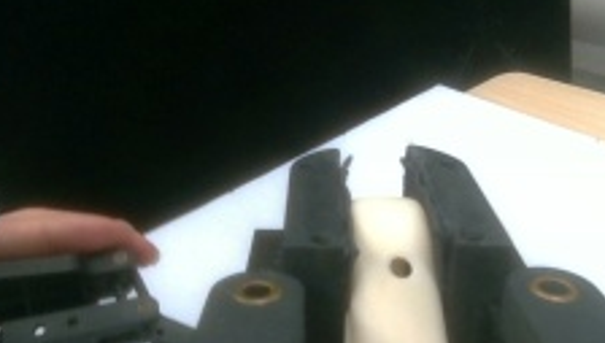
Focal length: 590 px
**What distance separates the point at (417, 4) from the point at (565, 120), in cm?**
approx. 96.7 cm

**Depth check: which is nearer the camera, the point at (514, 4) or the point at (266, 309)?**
the point at (266, 309)

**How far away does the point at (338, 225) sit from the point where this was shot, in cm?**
approx. 8.0 cm

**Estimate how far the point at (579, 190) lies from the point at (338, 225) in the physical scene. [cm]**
approx. 38.4 cm

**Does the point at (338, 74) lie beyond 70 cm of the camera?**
yes

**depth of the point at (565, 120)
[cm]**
approx. 52.6 cm

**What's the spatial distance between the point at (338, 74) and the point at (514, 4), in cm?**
approx. 49.7 cm

